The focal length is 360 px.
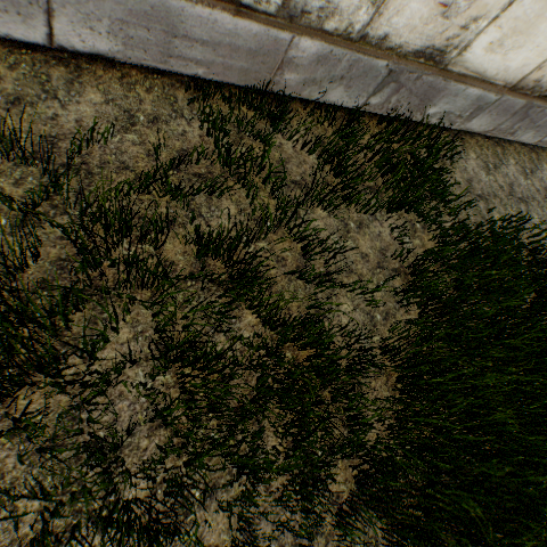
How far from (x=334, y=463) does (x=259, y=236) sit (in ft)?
6.39

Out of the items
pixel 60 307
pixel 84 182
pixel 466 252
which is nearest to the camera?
pixel 60 307

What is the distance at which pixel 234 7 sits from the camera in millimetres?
2921

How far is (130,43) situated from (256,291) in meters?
2.21

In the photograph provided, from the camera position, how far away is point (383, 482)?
2.65 meters

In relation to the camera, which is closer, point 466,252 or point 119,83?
point 119,83

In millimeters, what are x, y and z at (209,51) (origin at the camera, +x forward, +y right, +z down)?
(3192, -552, -1879)

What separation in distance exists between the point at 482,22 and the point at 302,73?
175 cm

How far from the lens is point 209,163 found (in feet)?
11.0

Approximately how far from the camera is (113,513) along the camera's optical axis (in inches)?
77.2

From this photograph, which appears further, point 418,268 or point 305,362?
point 418,268

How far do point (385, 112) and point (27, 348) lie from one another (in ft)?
14.3

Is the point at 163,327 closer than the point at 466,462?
Yes

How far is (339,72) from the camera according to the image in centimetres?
373

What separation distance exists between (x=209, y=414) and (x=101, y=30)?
2.92 metres

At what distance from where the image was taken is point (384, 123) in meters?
4.76

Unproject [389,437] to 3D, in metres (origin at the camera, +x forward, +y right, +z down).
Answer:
(3.09, 1.00, 1.42)

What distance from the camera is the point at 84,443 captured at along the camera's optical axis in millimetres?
2121

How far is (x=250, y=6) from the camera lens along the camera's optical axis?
294 centimetres

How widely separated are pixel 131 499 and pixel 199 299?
1397mm

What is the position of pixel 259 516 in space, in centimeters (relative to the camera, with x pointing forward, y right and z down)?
(248, -10, 171)

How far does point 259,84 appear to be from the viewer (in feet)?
11.9

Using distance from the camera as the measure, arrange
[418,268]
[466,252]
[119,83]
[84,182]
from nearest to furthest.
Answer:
[84,182] → [119,83] → [418,268] → [466,252]
